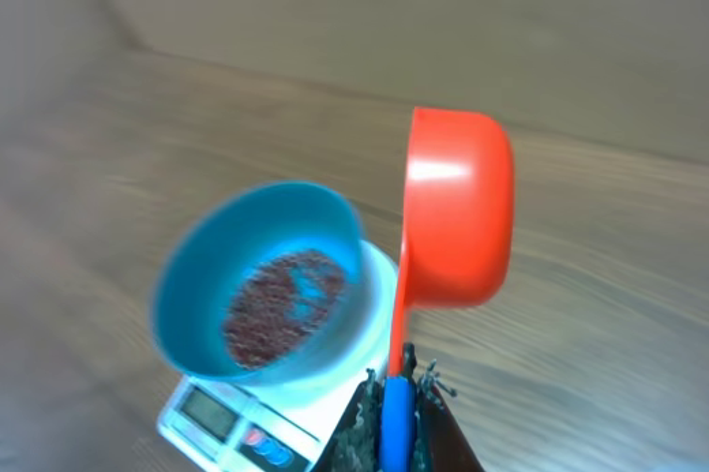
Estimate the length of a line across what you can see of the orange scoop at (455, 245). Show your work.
Real span ≈ 3.0 cm
Endpoints: (402, 241), (509, 251)
Span in the image = sqrt((509 - 402)^2 + (251 - 241)^2) = 107 px
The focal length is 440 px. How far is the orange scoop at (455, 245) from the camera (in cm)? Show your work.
Distance = focal length * real span / span in the image = 440 * 3.0 / 107 = 12.3 cm
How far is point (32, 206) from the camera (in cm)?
64.1
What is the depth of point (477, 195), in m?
0.114
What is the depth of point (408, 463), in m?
0.071
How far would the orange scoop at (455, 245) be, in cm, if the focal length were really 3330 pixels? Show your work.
Distance = focal length * real span / span in the image = 3330 * 3.0 / 107 = 93.4 cm
